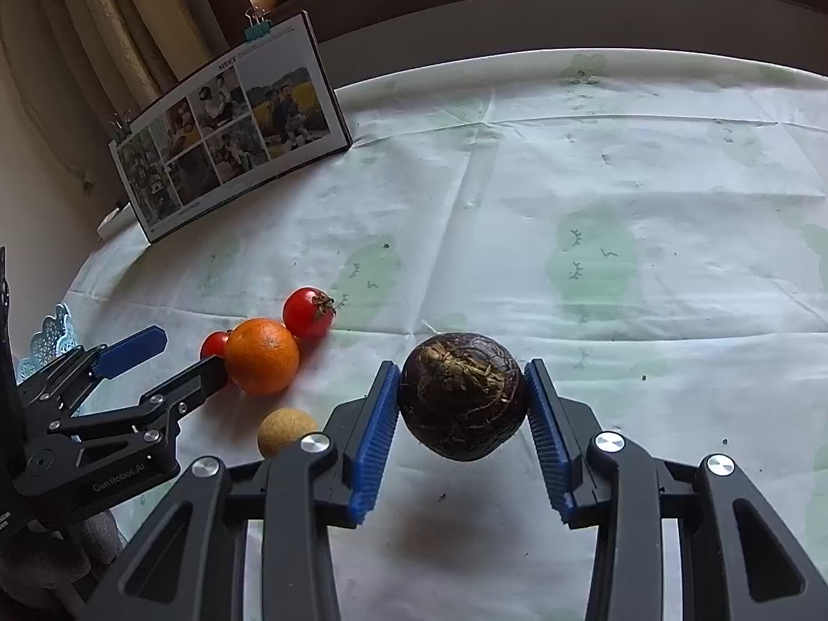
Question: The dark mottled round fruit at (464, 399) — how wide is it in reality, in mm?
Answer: about 39 millimetres

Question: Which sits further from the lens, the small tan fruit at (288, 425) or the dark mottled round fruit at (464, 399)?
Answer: the small tan fruit

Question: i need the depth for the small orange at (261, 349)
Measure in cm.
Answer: about 15.6 centimetres

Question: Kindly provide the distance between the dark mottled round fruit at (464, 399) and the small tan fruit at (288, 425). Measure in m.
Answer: about 0.082 metres

